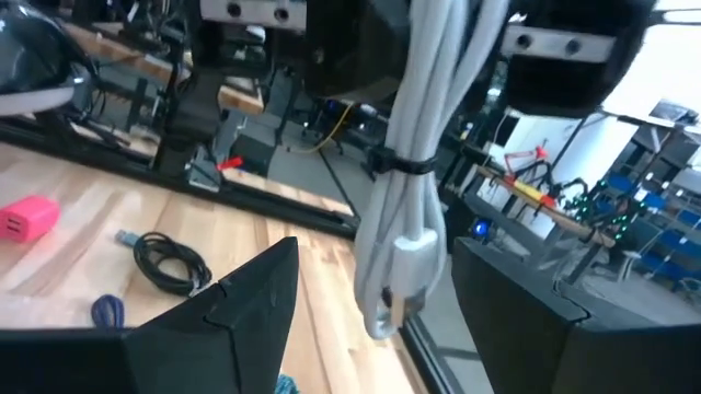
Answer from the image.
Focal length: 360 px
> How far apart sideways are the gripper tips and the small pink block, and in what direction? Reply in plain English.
Close to 0.328 metres left.
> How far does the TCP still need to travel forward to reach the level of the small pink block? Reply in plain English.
It's 0.226 metres.
